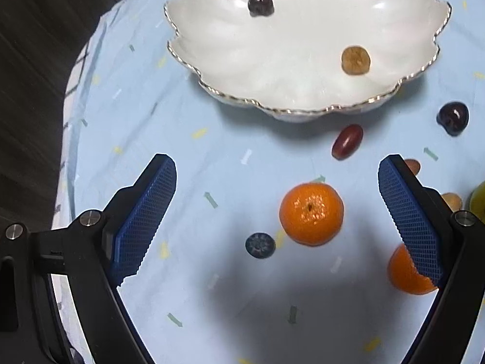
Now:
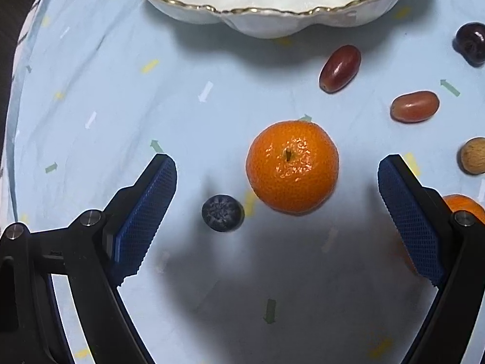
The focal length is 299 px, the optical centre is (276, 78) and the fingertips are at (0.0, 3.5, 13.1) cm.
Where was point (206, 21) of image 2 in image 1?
[247, 107]
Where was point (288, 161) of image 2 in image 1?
[309, 210]
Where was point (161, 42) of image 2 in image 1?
[207, 114]
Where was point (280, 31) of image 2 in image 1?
[304, 119]
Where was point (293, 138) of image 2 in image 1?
[313, 195]
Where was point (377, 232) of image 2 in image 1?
[370, 261]
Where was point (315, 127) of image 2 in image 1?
[328, 187]
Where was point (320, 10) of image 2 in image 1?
[334, 108]
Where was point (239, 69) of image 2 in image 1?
[271, 139]
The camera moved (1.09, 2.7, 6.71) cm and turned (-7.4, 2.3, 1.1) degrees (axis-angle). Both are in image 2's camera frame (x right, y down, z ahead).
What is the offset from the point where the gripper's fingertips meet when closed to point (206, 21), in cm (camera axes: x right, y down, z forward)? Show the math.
In image 1: (247, 107)
Lens distortion: small
Corrected for the turn = (247, 107) rotated by (7.4, -2.3, -1.1) degrees = (235, 69)
Shift in y = 69 - 21 = 48 px
Pixels from centre = 69 - 78 = -9 px
Depth = (focal length × move down - pixels from centre × move ahead) / shift = (299 × 2.7 - (-9) × 6.71) / 48 = (807.3 - (-60.39)) / 48 = 867.69 / 48 = 18.1 cm
Right of the camera ≈ -4.4 cm
Down from the camera ≈ -3.6 cm
Offset = (right, down, depth) - fingertips = (-4.4, -3.6, 18.1) - (0.0, 3.5, 13.1) = (-4.4, -7.1, 5.0) cm
If I closed now, would that point be between the fingertips? no
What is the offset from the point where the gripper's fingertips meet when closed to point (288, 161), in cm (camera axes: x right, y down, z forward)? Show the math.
In image 1: (309, 210)
Lens distortion: too large to triangulate
Estimated depth ≈ 13.4 cm
Right of the camera = (x - centre x) × depth / focal length = (288 - 276) × 13.4 / 299 = 0.5 cm
Down from the camera = (y - centre y) × depth / focal length = (161 - 78) × 13.4 / 299 = 3.7 cm
Offset = (right, down, depth) - fingertips = (0.5, 3.7, 13.4) - (0.0, 3.5, 13.1) = (0.5, 0.2, 0.3) cm
If I closed now, would that point be between the fingertips? yes
